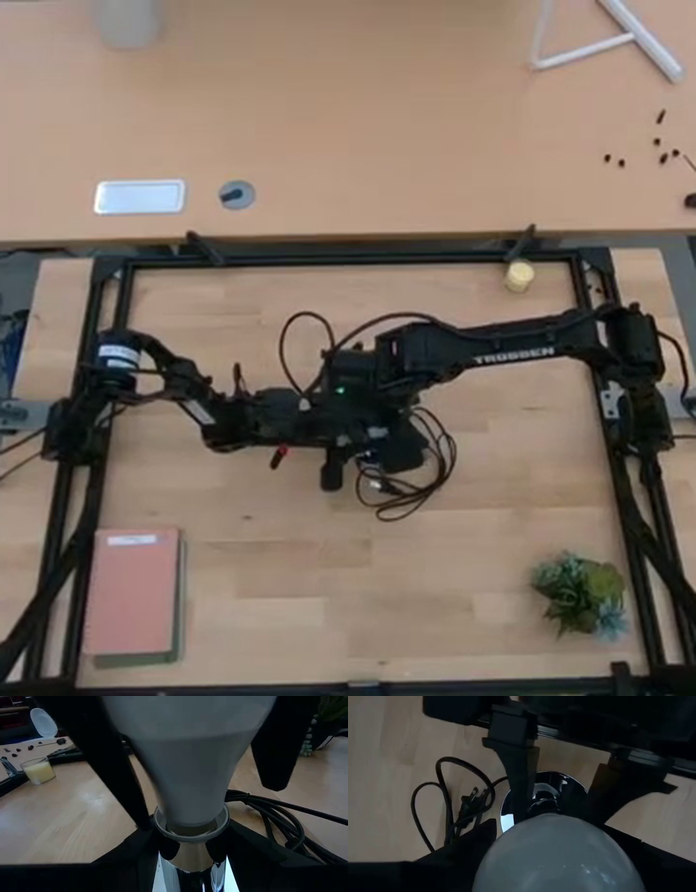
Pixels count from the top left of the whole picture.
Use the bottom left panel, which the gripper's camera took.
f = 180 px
* **depth to the silver socket located at 190,851:** 8 centimeters
* **pixel 88,780 depth:** 36 centimeters
* **pixel 16,757 depth:** 60 centimeters
* **nearest pick (pixel 132,843, pixel 107,812):** pixel 132,843
